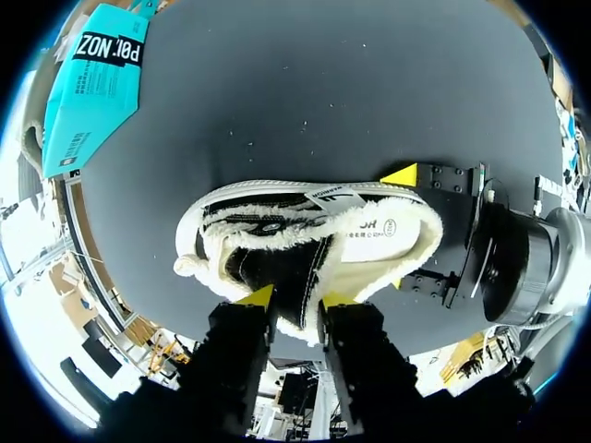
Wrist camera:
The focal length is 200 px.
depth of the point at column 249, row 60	15.5 centimetres
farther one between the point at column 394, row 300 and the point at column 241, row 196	The point at column 394, row 300
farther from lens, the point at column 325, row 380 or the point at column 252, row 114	The point at column 325, row 380
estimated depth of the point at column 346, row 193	14.1 centimetres
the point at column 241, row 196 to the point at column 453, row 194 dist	22.0 centimetres
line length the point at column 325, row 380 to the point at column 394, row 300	96.1 centimetres
